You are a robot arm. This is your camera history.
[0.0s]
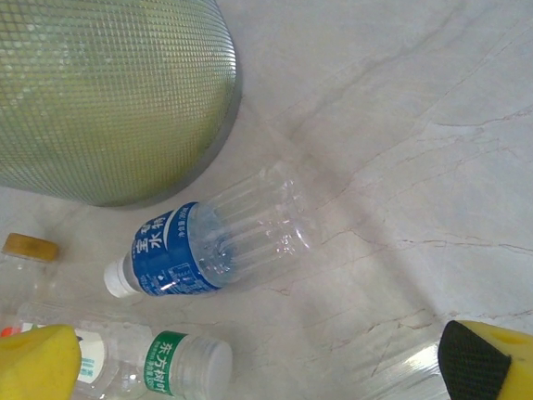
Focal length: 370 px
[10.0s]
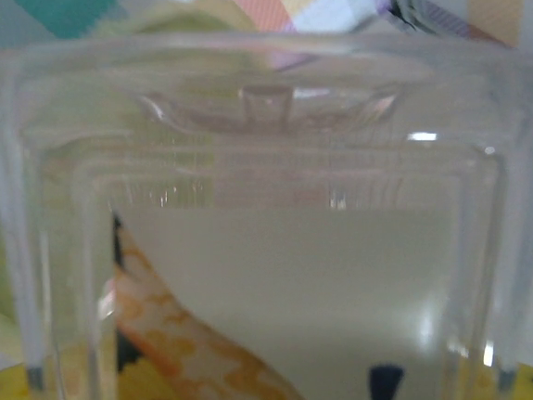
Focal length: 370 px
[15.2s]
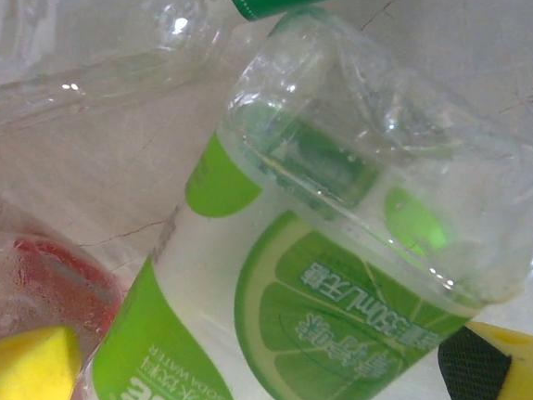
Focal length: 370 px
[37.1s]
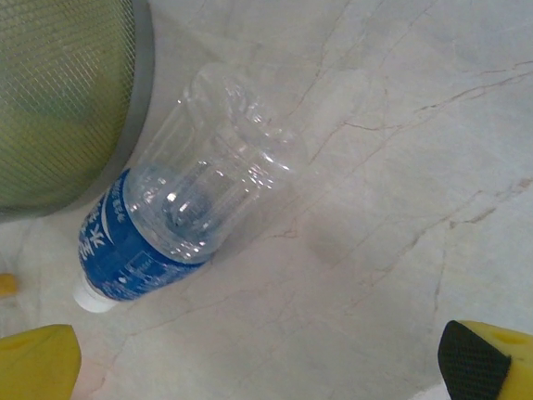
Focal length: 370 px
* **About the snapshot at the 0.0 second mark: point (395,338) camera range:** 0.237 m
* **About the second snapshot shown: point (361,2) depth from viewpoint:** 0.581 m
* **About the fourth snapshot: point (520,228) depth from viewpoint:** 0.161 m
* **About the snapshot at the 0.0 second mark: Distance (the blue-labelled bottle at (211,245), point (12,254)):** 0.192 m
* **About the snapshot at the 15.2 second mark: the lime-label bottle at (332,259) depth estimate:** 0.055 m
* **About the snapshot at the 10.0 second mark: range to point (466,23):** 0.513 m
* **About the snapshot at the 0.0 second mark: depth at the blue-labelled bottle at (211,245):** 0.242 m
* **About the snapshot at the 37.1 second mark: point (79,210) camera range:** 0.260 m
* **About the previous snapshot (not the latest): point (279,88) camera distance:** 0.099 m
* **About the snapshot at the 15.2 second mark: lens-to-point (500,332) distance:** 0.083 m
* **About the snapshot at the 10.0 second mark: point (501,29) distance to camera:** 0.463 m
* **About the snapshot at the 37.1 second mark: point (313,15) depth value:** 0.188 m
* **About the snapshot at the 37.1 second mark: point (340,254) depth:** 0.191 m
